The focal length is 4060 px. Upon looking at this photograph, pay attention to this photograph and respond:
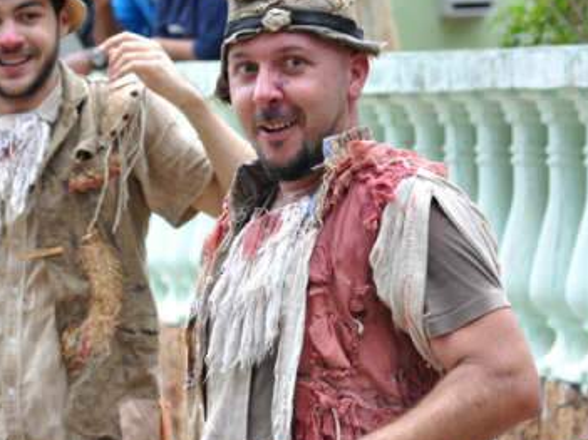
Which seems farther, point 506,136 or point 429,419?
point 506,136

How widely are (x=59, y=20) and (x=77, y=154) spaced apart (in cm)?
53

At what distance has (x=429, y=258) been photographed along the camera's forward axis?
20.9 feet

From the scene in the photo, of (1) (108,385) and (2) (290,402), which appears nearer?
(2) (290,402)

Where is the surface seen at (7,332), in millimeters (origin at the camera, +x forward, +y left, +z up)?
(8819, 622, -244)

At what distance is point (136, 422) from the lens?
884 centimetres

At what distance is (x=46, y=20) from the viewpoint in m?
9.18

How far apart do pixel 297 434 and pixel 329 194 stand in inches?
16.1

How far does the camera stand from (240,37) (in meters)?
6.78

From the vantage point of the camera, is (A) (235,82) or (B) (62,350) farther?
(B) (62,350)

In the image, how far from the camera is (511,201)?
11.7 m

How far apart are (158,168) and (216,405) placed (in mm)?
2306

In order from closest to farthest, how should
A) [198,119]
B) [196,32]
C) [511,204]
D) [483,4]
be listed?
[198,119] < [511,204] < [196,32] < [483,4]

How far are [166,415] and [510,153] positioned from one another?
2.80 meters

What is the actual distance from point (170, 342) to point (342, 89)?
839 cm

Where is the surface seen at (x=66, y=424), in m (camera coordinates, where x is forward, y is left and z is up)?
(8.78, 0.49, -0.44)

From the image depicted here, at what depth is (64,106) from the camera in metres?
9.09

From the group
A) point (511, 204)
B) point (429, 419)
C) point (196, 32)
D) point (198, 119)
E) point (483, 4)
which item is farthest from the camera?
point (483, 4)

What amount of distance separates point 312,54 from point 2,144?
232 cm

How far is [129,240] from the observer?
29.4 feet

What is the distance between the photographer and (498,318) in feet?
20.7

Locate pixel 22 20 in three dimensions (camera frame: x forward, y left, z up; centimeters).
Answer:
(913, 61, 45)

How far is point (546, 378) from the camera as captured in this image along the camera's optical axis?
10752mm
